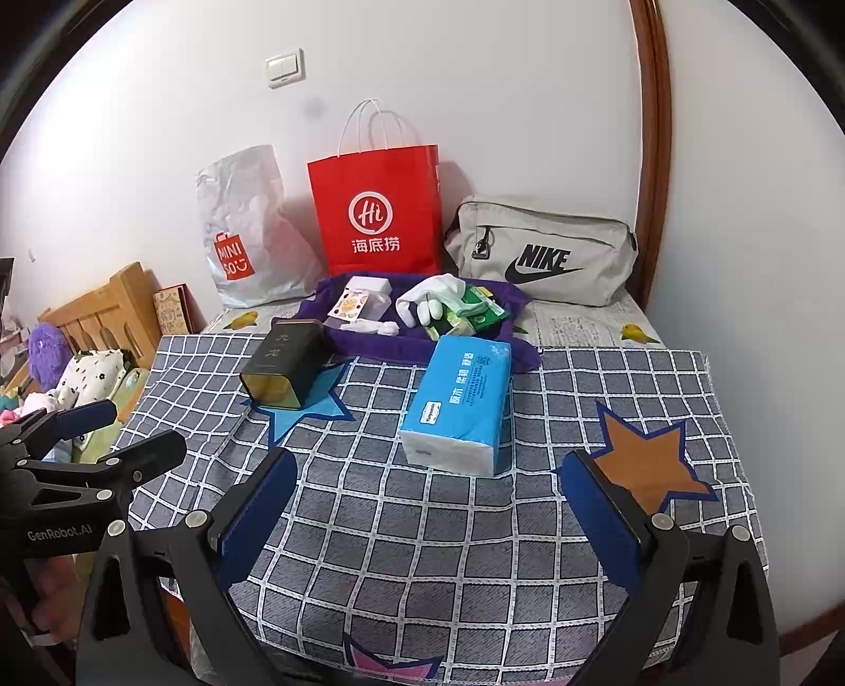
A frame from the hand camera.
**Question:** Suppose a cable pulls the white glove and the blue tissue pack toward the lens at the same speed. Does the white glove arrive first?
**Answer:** no

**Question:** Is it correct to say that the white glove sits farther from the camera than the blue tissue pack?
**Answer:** yes

